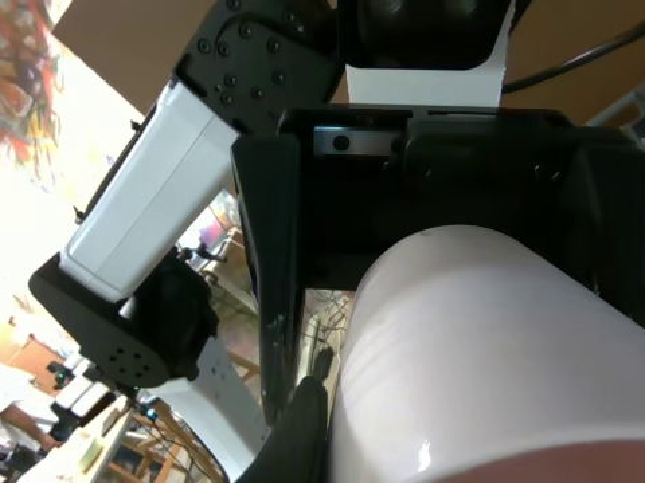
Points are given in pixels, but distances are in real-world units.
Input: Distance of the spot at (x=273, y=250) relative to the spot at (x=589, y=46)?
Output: 82.5 cm.
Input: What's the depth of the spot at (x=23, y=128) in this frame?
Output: 273.2 cm.
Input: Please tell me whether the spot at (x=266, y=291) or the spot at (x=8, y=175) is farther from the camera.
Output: The spot at (x=8, y=175).
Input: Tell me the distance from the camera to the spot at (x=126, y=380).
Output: 35.5 cm.
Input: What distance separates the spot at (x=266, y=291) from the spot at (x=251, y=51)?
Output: 13.5 cm.
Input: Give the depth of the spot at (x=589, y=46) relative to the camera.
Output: 71.5 cm.
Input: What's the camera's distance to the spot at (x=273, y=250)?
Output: 11.5 cm.
